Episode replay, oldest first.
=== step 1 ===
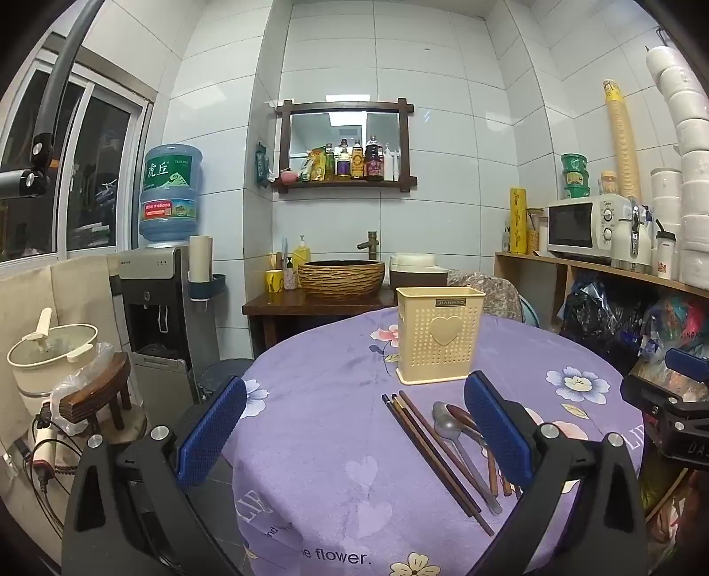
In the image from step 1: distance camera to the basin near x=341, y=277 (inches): 40.9
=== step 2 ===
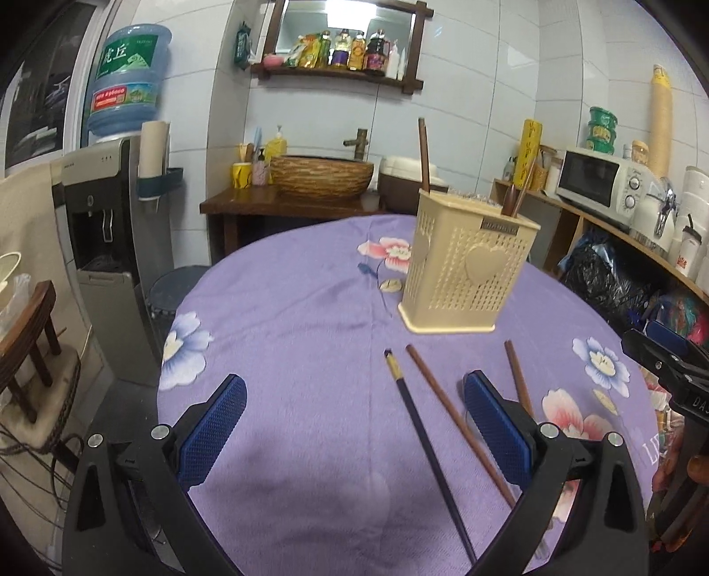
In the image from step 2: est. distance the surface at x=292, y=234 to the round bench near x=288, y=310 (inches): 10.4
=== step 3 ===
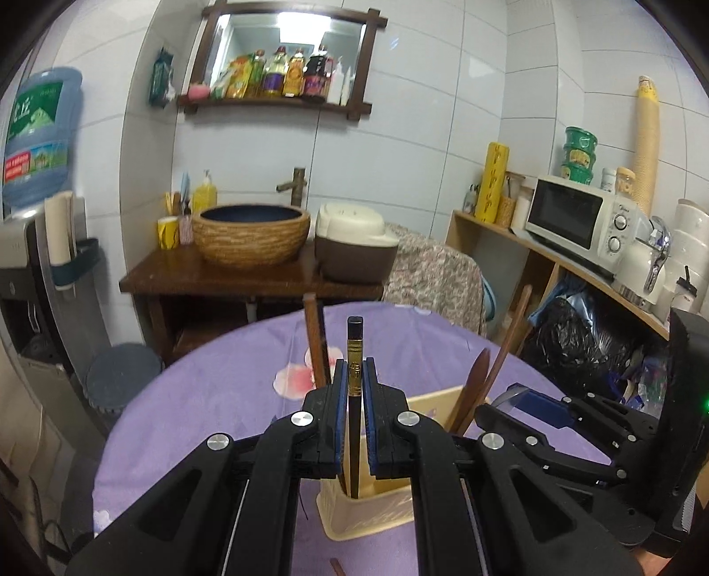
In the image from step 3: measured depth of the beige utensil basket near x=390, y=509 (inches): 6.0
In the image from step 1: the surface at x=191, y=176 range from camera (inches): 32.9
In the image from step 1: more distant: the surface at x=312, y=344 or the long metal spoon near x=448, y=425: surface at x=312, y=344
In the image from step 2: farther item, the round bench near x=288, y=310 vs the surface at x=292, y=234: surface at x=292, y=234
